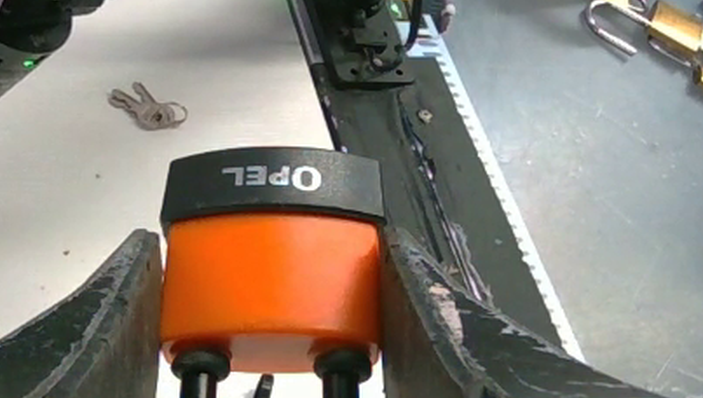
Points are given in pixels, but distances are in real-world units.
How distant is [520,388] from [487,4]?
0.657 metres

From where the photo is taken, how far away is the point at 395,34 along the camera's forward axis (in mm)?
610

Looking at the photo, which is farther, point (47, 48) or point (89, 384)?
point (47, 48)

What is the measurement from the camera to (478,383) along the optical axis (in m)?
0.080

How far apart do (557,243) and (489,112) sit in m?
0.120

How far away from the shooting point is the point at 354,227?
5.84 inches

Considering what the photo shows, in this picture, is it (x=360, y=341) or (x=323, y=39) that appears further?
(x=323, y=39)

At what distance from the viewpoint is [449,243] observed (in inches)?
20.74

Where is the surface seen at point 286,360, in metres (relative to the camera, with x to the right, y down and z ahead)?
(-0.013, 0.030, 0.144)

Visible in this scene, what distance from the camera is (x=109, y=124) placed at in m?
0.475

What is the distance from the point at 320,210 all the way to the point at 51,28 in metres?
0.146

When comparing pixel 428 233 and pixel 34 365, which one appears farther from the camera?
pixel 428 233

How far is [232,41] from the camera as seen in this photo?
55.5 cm

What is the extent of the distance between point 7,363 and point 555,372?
6.1 cm

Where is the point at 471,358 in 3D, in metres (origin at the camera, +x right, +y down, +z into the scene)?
(0.013, 0.018, 0.089)

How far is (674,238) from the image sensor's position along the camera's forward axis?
61.8cm

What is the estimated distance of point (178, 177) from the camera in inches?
5.98

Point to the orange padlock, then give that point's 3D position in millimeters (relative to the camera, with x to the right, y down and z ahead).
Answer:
(273, 271), at (-15, 13, 139)
